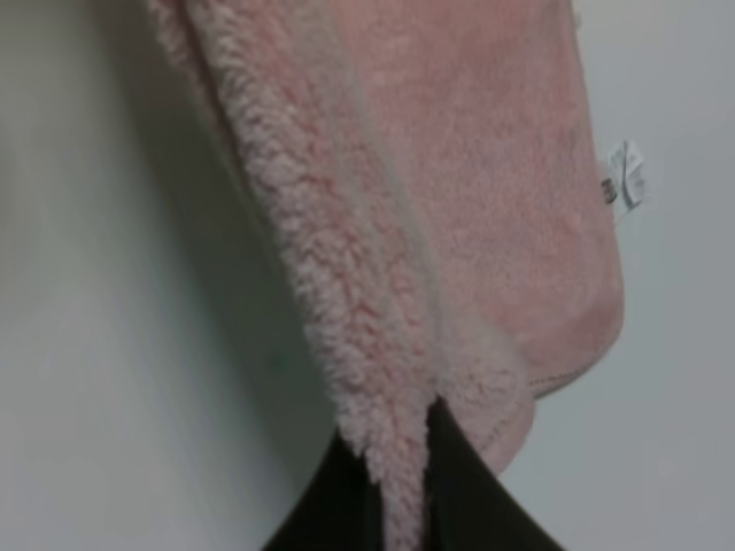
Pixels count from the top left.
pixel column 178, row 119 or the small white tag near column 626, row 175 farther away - The small white tag near column 626, row 175.
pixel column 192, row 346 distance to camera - 11.0 in.
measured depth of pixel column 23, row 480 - 10.6 in.
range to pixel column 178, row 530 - 11.1 in.
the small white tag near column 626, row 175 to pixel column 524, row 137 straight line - 2.2 in.
